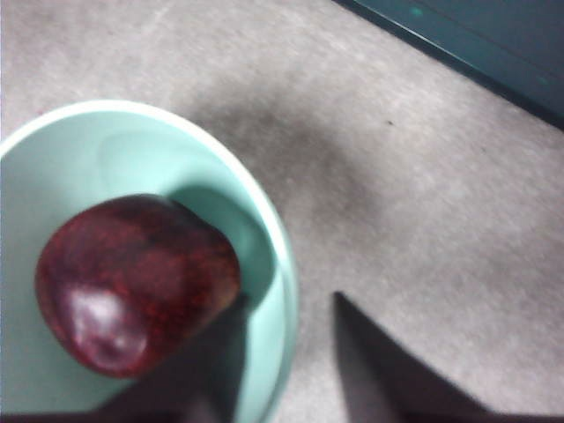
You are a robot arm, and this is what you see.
| camera range to the bowl located at (x=88, y=167) (cm) | 13.8 |
| the plum located at (x=137, y=282) z-depth (cm) | 10.9 |
| range to point (x=237, y=82) (cm) | 16.6 |
| camera proximity point (x=386, y=386) vs point (x=364, y=210) | point (x=386, y=386) |
